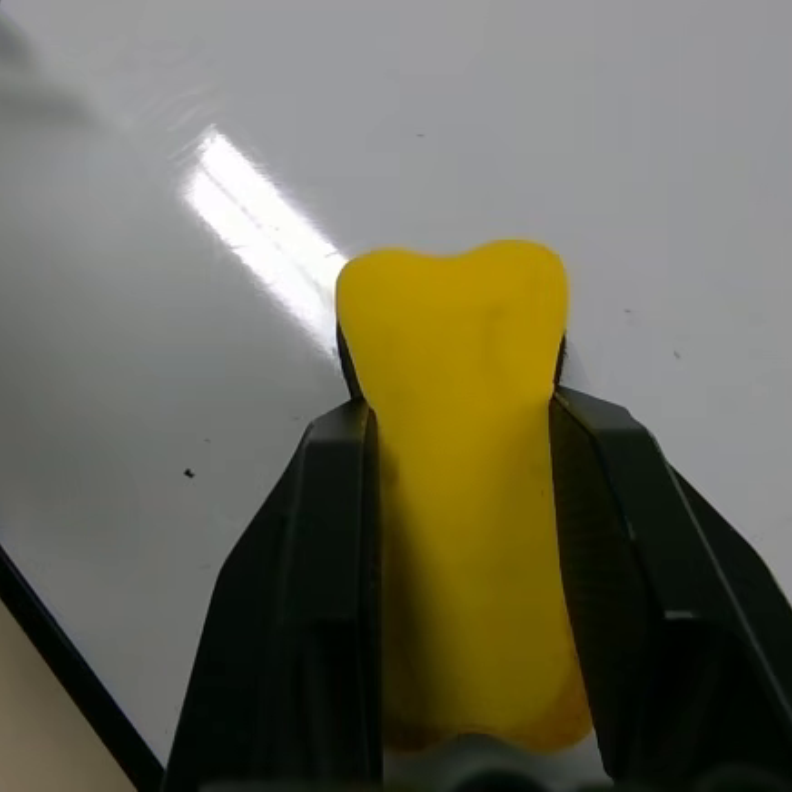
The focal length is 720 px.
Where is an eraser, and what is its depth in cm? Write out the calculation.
Pixel: (458, 447)
Edges: (451, 257), (475, 731)
Apparent span = sqrt((475 - 451)^2 + (731 - 257)^2) = 475 px
Physical span ≈ 6.3 cm
Distance = focal length * physical span / apparent span = 720 * 6.3 / 475 = 9.5 cm
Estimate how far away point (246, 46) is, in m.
0.146
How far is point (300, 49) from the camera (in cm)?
14.5
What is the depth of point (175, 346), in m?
0.131
